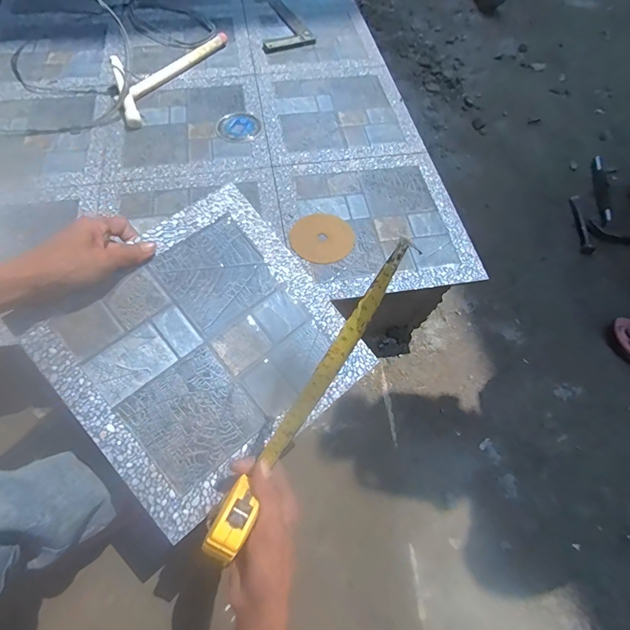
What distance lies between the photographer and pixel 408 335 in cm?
73.1

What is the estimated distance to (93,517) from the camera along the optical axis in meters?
0.441

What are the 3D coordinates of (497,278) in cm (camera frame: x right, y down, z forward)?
(39.8, -8.0, 83.9)

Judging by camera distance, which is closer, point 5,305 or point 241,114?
point 5,305

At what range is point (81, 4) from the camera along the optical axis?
0.967 meters

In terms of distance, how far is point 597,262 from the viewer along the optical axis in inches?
33.83

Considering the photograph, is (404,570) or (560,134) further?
(560,134)

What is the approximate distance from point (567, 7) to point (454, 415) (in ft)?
5.537

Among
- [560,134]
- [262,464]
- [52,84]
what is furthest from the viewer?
[560,134]

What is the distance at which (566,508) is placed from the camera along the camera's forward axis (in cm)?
62.6

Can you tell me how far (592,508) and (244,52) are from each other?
112.5 centimetres

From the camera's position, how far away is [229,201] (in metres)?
0.484

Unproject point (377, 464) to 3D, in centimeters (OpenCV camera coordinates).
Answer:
(10.4, 24.9, 64.2)

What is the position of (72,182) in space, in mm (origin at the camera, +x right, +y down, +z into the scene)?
(-421, -231, 669)

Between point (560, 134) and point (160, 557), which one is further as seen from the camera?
point (560, 134)

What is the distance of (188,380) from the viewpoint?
1.405ft

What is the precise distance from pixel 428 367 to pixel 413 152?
1.334 ft

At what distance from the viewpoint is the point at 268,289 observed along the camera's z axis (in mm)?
471

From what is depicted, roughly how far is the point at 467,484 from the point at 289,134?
703mm

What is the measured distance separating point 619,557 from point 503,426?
0.246m

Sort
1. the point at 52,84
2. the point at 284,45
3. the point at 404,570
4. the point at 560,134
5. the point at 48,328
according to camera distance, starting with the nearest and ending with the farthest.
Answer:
the point at 48,328 < the point at 404,570 < the point at 52,84 < the point at 284,45 < the point at 560,134

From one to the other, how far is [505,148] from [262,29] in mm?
704

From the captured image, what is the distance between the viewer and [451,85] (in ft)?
3.837
